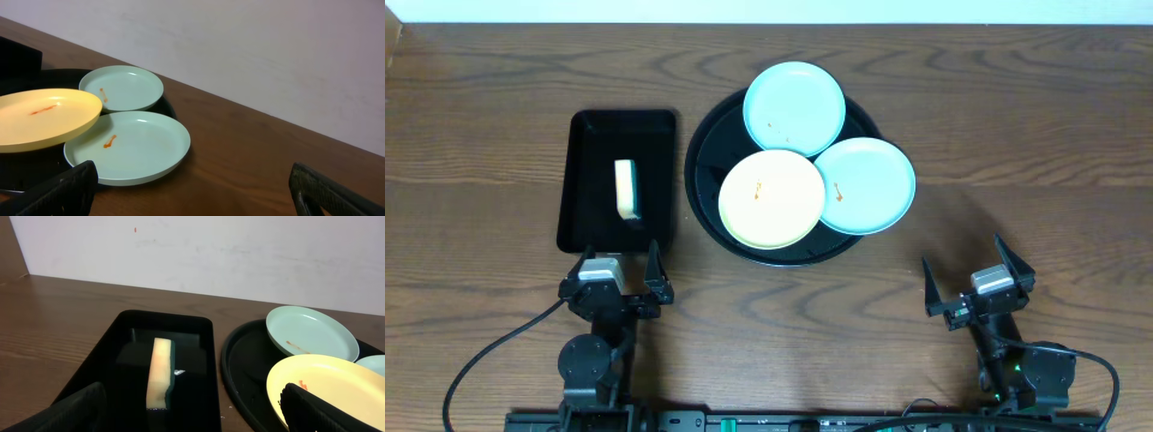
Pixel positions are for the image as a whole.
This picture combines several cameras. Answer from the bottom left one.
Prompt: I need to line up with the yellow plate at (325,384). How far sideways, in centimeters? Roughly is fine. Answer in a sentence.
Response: The horizontal offset in the image from the tool tip to the yellow plate at (325,384) is 21 cm right.

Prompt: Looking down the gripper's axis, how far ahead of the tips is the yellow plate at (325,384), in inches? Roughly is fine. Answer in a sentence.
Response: The remaining forward travel before the fingers are even with the yellow plate at (325,384) is 6 in.

